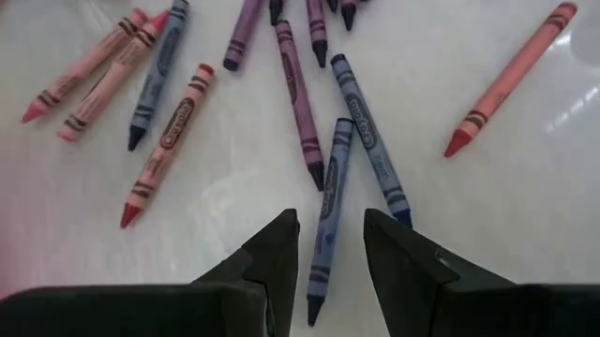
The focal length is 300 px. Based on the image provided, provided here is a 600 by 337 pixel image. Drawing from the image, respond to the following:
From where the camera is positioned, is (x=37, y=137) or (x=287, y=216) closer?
(x=287, y=216)

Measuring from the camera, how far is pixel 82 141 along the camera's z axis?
157 mm

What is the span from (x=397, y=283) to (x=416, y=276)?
0.039 ft

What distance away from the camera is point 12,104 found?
17.2 cm

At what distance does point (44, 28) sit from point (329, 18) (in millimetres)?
172

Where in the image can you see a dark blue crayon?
[327, 211]

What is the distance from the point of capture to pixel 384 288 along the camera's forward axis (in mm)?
87

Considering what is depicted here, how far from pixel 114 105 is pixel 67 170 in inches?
1.61

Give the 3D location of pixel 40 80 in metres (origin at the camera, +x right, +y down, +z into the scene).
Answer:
(-0.150, -0.053, 0.172)

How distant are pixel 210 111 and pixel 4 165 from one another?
12.0 cm

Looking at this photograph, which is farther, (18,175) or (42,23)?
(42,23)

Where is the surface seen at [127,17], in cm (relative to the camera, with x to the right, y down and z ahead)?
(-10.0, -8.8, 17.1)

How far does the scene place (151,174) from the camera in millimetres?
140

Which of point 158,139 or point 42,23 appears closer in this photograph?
point 158,139

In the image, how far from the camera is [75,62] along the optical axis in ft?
0.55

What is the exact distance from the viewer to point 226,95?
0.15 meters

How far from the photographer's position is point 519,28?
0.14 meters

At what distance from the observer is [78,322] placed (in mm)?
37
